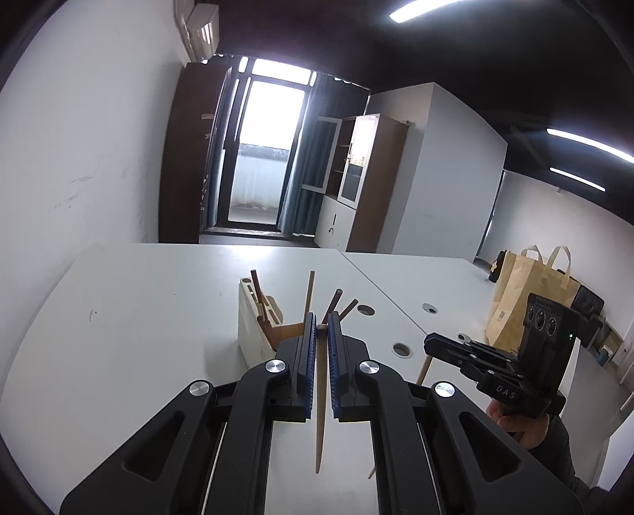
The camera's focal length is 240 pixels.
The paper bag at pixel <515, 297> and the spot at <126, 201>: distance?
172.0 centimeters
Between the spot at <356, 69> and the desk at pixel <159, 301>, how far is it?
289.2 centimeters
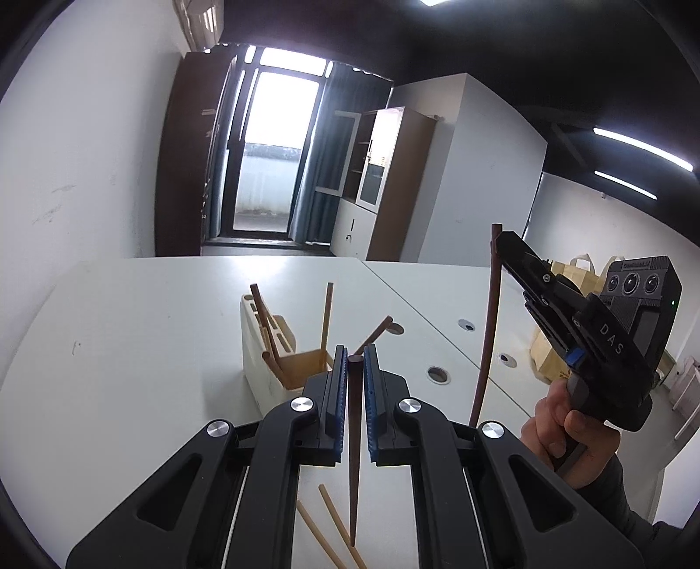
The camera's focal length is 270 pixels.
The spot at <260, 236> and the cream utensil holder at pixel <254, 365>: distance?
269.1 centimeters
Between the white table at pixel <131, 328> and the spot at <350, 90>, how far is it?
287.3 centimeters
